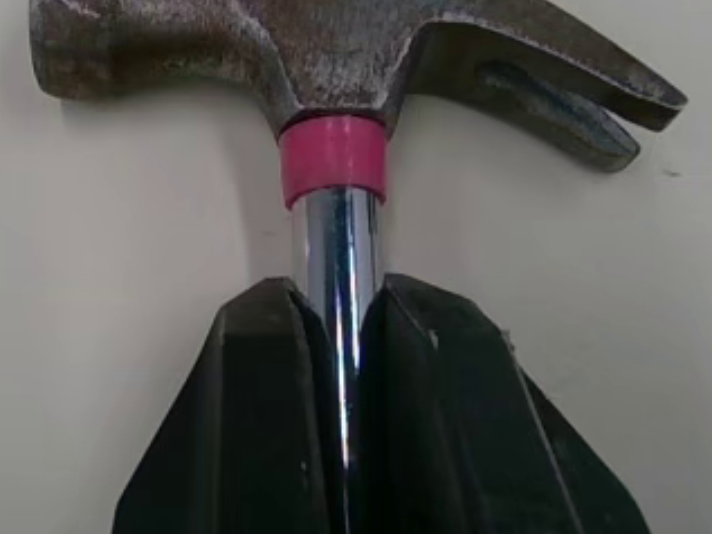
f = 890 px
- Please tell me the depth of the spot at pixel [140, 164] as seen from the camera. (in centimeters) No need to be exact. Return JSON.
- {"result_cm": 11}
- Of the spot at pixel [528, 436] and the spot at pixel [677, 232], is the latter farther from the camera? Return JSON.
- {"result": true}
- The spot at pixel [562, 256]: more than 6 centimeters from the lens or not? Return JSON.
- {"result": true}
- Estimate the distance from the camera to the spot at pixel [268, 292]. (in centimeters) No need to be exact. Return JSON.
- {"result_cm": 9}
